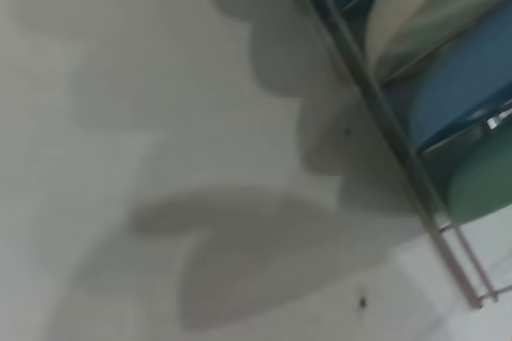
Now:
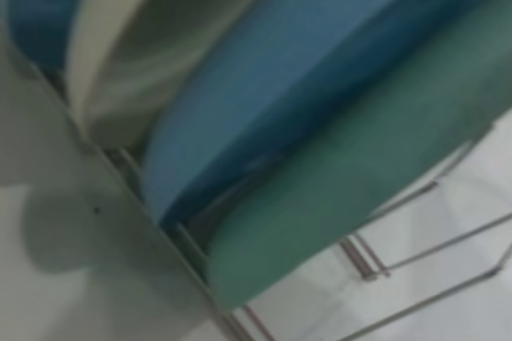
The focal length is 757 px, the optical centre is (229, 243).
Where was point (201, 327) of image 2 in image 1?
[419, 247]
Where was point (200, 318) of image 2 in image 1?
[417, 235]
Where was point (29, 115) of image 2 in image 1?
[302, 43]
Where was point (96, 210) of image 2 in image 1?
[346, 131]
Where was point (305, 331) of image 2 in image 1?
[495, 271]
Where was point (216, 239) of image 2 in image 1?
[485, 153]
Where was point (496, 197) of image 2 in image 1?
out of view
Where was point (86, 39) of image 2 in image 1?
out of view
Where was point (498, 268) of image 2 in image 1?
out of view
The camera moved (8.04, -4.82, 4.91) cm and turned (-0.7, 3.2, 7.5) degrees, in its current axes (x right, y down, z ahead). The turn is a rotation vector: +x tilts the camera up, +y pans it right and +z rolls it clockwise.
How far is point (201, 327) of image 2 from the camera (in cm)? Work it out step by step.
Match in image 1: (419, 247)
Lens distortion: small
With the camera's turn undone = (419, 247) rotated by (0.7, -3.2, -7.5) degrees = (373, 216)
Parallax in x = 373 - 201 = 172 px
Pixels from centre = 373 - 229 = 144 px
Depth = (focal length * move right - pixels from centre * move ahead) / parallax = (757 * 8.04 - 144 * 4.91) / 172 = (6086.28 - 707.04) / 172 = 5379.24 / 172 = 31.3 cm
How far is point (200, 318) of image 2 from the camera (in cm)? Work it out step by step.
Match in image 1: (417, 235)
Lens distortion: small
With the camera's turn undone = (417, 235) rotated by (0.7, -3.2, -7.5) degrees = (370, 204)
Parallax in x = 370 - 200 = 170 px
Pixels from centre = 370 - 229 = 141 px
Depth = (focal length * move right - pixels from centre * move ahead) / parallax = (757 * 8.04 - 141 * 4.91) / 170 = (6086.28 - 692.31) / 170 = 5393.97 / 170 = 31.7 cm
